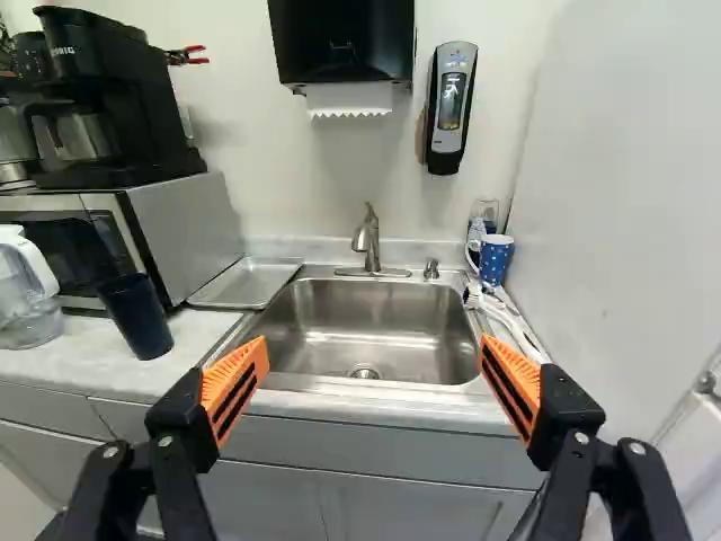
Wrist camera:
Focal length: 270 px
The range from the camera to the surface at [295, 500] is 25 inches.
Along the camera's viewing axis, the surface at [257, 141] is 34 inches out.
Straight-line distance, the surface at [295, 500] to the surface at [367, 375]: 13 inches.
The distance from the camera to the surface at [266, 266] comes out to 38 inches.
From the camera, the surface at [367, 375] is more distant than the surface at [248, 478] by 8 inches.
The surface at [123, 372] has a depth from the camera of 21 inches.
